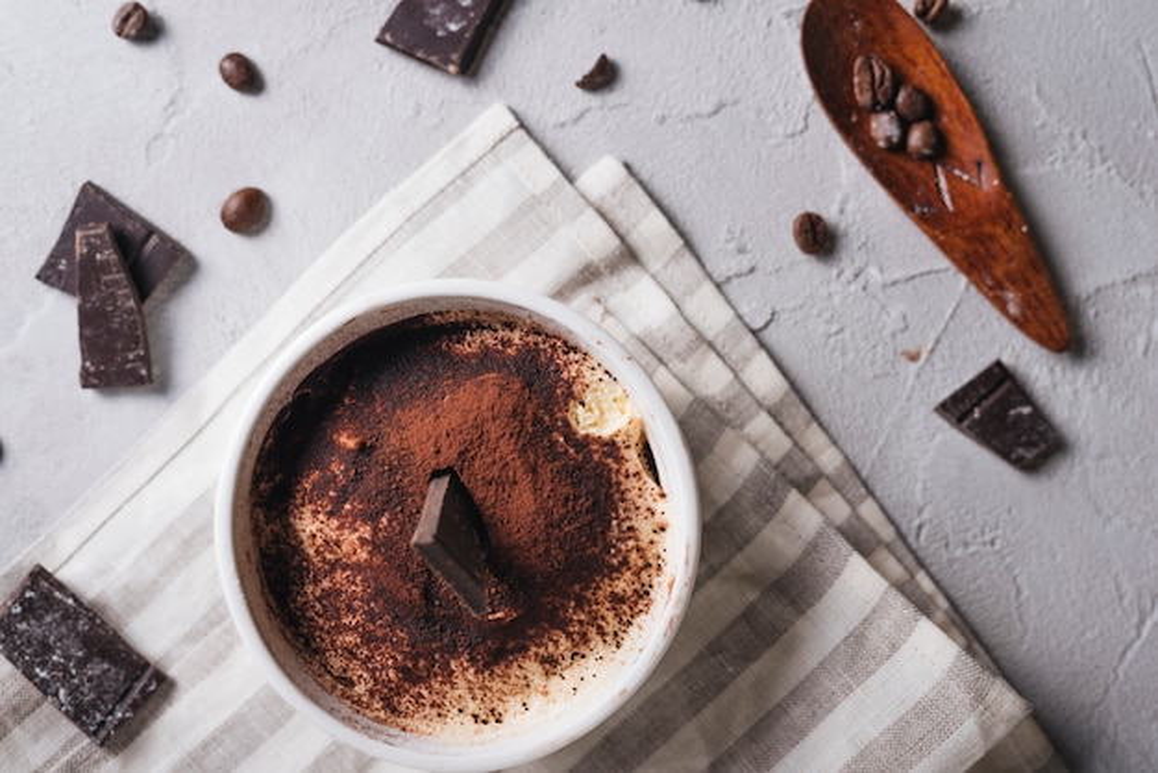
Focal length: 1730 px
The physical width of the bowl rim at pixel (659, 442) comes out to 8.8 cm.
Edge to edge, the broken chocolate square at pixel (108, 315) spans 1.4 cm.
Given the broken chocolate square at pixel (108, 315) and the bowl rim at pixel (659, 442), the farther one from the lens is the broken chocolate square.
